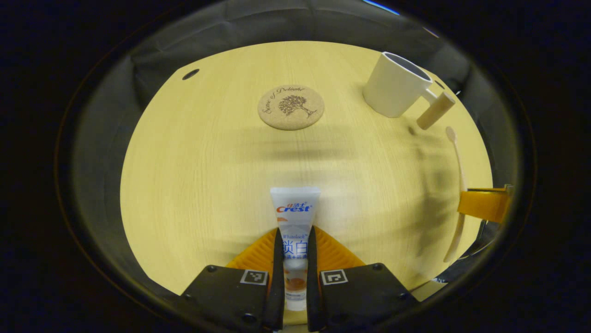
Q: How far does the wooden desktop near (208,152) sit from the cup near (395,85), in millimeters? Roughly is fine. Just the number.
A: 272
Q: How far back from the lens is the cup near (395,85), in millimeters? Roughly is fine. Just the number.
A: 132
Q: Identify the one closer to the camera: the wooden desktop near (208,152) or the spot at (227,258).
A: spot at (227,258)
